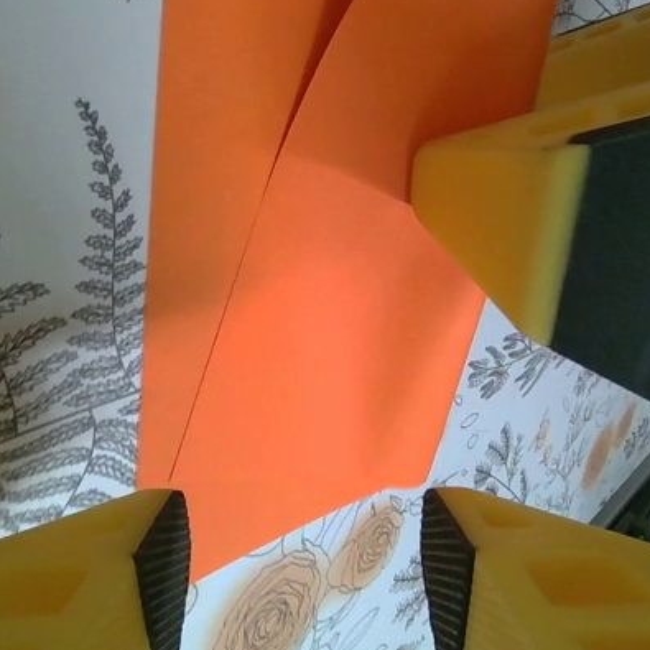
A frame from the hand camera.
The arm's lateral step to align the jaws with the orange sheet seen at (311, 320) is 0.2 cm right.
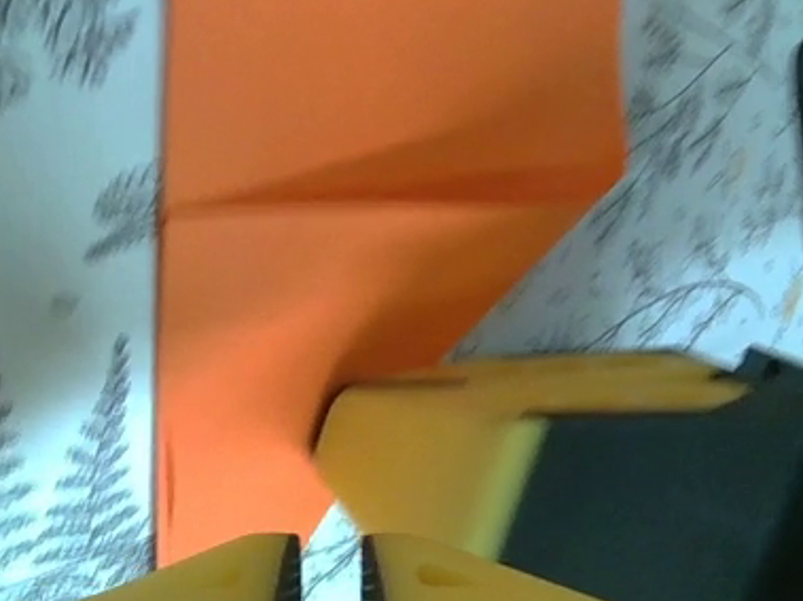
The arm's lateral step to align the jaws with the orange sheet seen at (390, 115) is 0.9 cm right.
